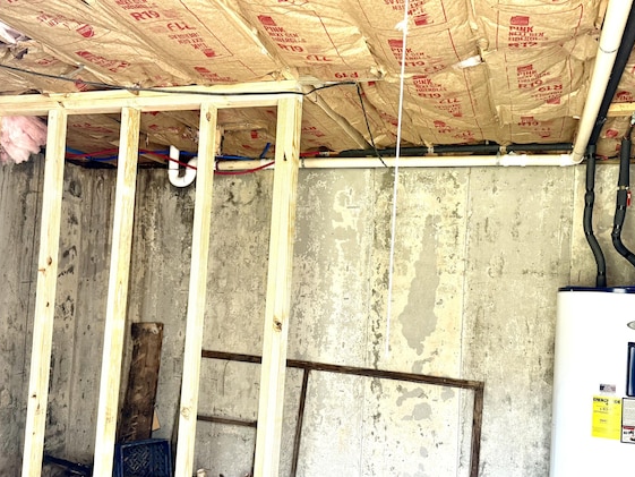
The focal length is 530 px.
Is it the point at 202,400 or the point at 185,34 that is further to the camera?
the point at 202,400

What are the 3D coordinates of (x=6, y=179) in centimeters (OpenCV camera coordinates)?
(-183, -35, 316)

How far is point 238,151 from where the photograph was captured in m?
3.42

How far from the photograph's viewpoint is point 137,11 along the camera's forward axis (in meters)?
1.66

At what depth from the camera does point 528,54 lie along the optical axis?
180 centimetres

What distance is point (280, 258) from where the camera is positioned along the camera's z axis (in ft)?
6.84

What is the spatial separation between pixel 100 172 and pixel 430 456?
2.93 m

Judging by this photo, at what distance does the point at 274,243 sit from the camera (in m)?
2.11

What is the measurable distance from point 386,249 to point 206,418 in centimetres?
164

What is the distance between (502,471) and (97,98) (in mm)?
2852

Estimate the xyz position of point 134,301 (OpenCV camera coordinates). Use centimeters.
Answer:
(-130, 45, 379)

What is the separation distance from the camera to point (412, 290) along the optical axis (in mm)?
3237

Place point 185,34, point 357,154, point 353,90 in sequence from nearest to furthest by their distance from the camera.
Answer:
point 185,34 < point 353,90 < point 357,154

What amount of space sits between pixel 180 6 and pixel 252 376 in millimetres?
2507

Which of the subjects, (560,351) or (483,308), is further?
(483,308)

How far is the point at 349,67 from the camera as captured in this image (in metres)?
1.99

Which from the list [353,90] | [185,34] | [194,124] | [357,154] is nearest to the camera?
[185,34]

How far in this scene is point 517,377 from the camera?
9.94ft

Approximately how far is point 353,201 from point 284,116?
1350mm

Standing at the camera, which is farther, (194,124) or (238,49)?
(194,124)

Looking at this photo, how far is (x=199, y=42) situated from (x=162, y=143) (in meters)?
1.55

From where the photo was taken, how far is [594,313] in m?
2.36

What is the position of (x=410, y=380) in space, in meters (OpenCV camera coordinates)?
(0.56, 0.85, 3.18)
